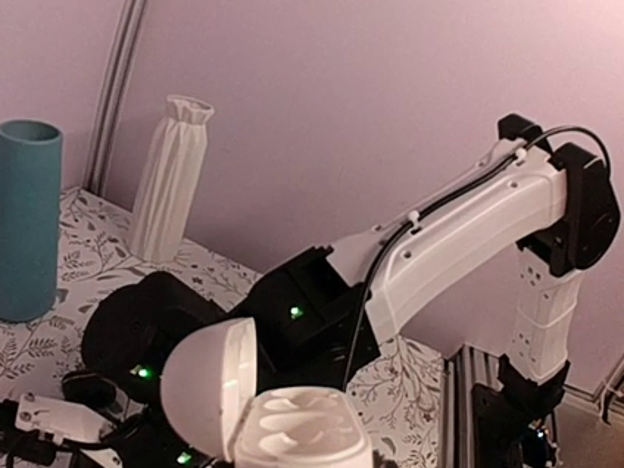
Operator: Can you measure point [278, 455] to point [43, 133]? (in cm) Round it. Digits only.
Robot: 50
Operator: Can you measure point [568, 146] to point [561, 308]? (in cm) Round it. Digits only.
Robot: 19
Operator: Can you measure point [549, 429] to point [321, 61]? (in cm) Round it. Digits only.
Robot: 66
Operator: How far is point [549, 429] from me, looking through this camera? (in cm) Round it. Digits only.
Robot: 66
Operator: Please compare point [278, 455] and point [43, 133] and say which is nearer to the camera.
Robot: point [278, 455]
Operator: Depth reading at point [561, 308]? (in cm) Round it. Digits only.
Robot: 46
